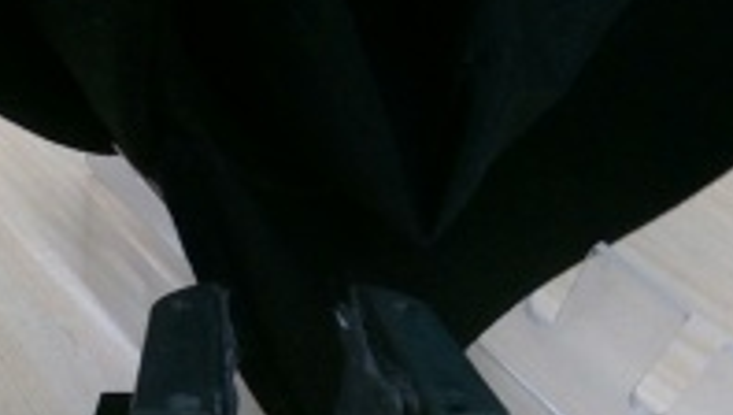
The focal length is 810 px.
Question: quick q: the surface at column 671, row 87 under 11 cm from the cam? Return JSON.
Answer: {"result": false}

Question: Depth to the surface at column 16, row 235, please. (in centimeters) Return JSON.
Answer: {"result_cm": 26.8}

Question: Which lies at a shorter distance from the camera: the surface at column 638, row 379 or the surface at column 157, row 342? Return JSON.
Answer: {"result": "surface at column 157, row 342"}

